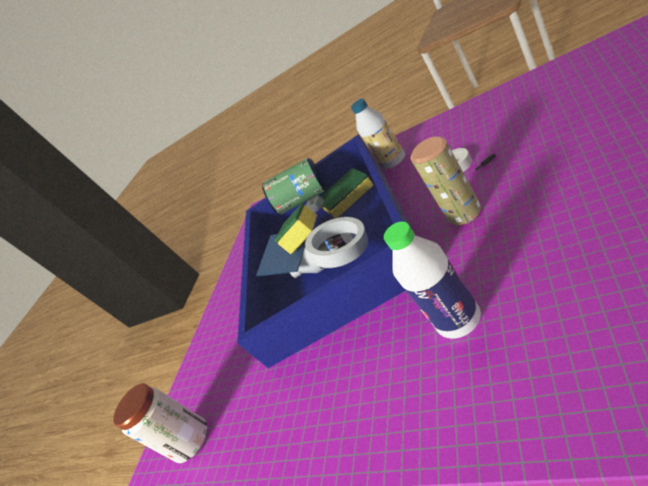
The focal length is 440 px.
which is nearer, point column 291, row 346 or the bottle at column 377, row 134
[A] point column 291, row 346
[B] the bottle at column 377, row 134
[A] point column 291, row 346

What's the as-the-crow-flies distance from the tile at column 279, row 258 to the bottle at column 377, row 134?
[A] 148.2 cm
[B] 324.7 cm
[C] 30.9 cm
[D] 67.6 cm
[C] 30.9 cm

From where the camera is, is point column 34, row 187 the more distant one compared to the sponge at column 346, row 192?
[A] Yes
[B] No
[A] Yes

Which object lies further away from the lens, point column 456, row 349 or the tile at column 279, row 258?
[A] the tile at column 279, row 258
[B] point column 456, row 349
[A] the tile at column 279, row 258

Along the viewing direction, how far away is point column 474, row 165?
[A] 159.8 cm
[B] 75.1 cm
[B] 75.1 cm

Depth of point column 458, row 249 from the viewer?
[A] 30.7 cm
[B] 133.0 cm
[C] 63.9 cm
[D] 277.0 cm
[C] 63.9 cm

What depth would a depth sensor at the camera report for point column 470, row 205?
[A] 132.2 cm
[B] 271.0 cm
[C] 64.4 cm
[C] 64.4 cm

